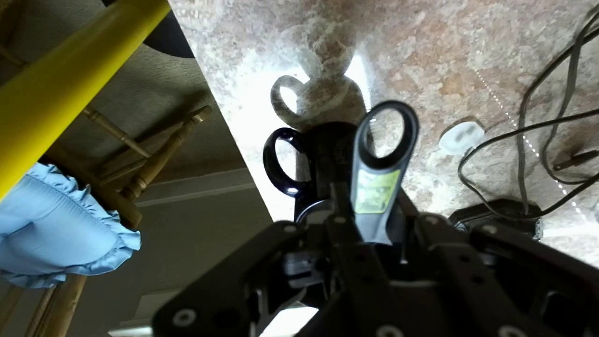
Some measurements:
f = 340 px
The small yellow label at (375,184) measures 1.5 cm across.
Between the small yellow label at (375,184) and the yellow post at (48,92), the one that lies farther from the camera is the yellow post.
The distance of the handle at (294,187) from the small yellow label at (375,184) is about 13.5 cm.
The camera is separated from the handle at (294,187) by 27.2 cm.
